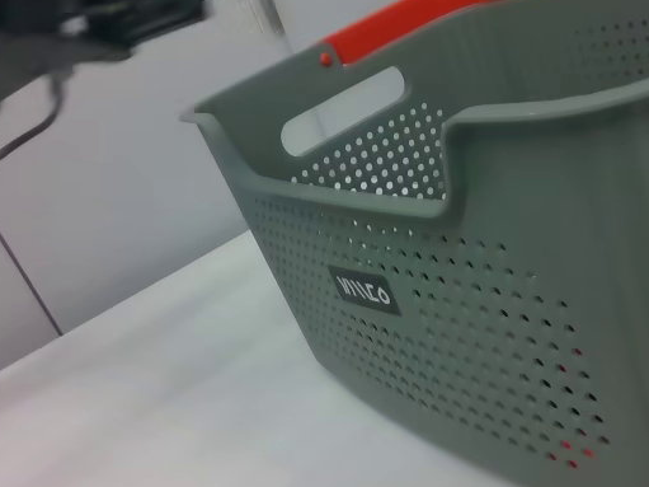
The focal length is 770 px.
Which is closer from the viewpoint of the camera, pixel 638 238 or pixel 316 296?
pixel 638 238

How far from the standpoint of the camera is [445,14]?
55.0 centimetres

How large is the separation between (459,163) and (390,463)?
0.22 m

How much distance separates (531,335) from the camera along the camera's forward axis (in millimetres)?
283

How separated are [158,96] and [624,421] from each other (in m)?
0.67

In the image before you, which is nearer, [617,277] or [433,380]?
[617,277]

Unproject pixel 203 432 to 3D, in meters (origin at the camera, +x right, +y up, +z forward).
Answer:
(-0.080, -0.127, 0.518)

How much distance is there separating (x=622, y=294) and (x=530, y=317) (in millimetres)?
44

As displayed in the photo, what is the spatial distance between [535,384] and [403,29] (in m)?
0.33

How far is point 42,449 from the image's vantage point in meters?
0.58

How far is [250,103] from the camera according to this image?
503mm

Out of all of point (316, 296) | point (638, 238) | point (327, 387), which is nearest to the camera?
point (638, 238)

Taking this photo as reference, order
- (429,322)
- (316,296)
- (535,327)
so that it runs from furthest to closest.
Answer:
(316,296)
(429,322)
(535,327)

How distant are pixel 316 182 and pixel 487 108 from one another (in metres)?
0.31

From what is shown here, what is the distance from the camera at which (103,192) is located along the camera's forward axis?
2.747 feet

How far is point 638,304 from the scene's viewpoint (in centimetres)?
23.8

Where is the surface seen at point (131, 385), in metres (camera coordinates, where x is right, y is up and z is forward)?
(-0.153, -0.114, 0.623)

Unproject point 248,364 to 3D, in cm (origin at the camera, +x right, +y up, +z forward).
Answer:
(-5.7, -9.0, 57.7)

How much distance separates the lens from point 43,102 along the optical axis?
795mm

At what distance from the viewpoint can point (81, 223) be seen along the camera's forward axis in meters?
0.84

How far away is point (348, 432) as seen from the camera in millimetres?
453

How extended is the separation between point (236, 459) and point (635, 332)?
0.30 m

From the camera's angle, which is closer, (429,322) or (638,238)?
(638,238)
